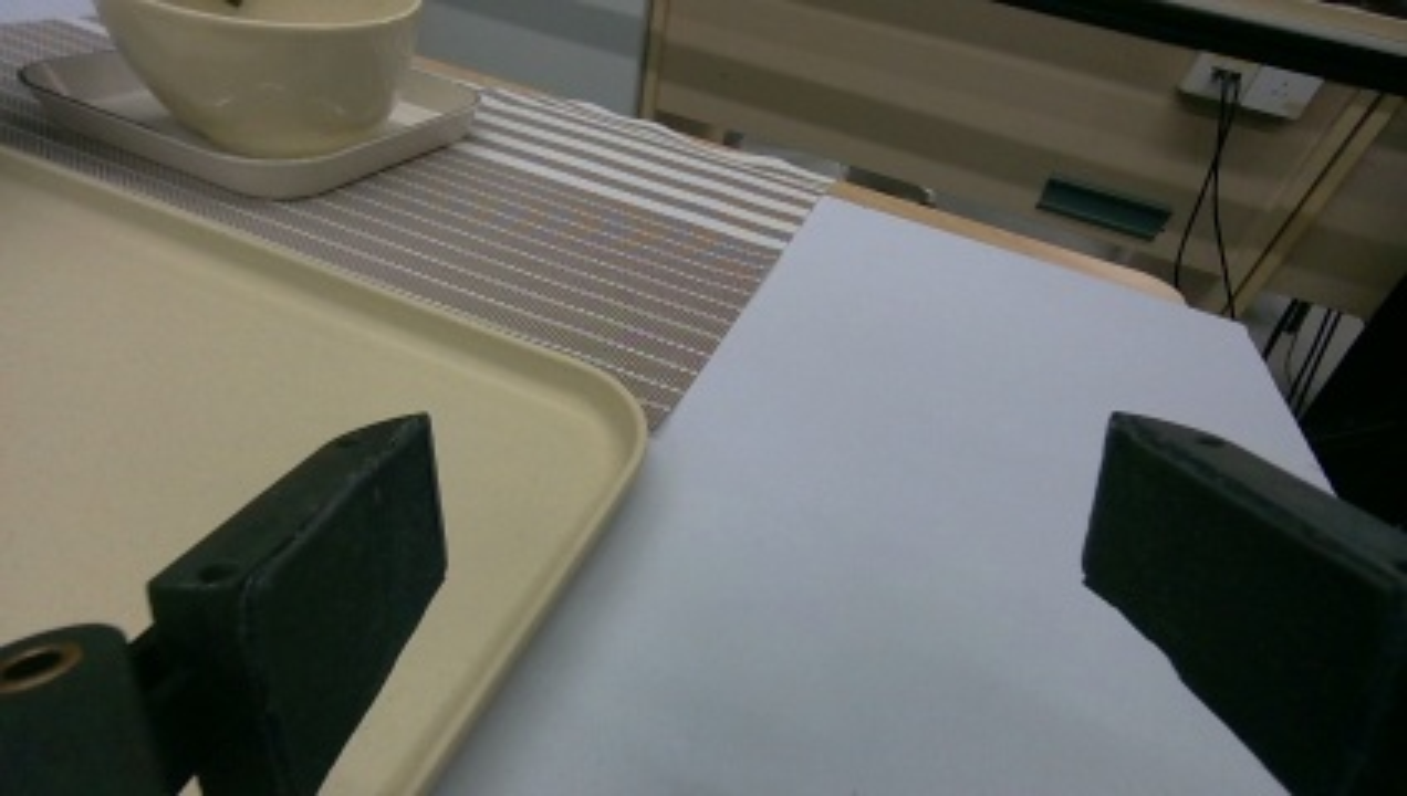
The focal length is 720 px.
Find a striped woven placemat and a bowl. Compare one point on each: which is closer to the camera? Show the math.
Striped woven placemat: pixel (582, 230), depth ≈ 31.8 cm
Bowl: pixel (277, 74), depth ≈ 28.2 cm
Comparison: 28.2 < 31.8
Closer to the camera: bowl
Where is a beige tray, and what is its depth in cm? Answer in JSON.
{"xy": [204, 356], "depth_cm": 20.6}
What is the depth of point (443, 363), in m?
0.222
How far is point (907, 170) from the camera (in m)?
1.377
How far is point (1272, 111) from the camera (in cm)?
110.7
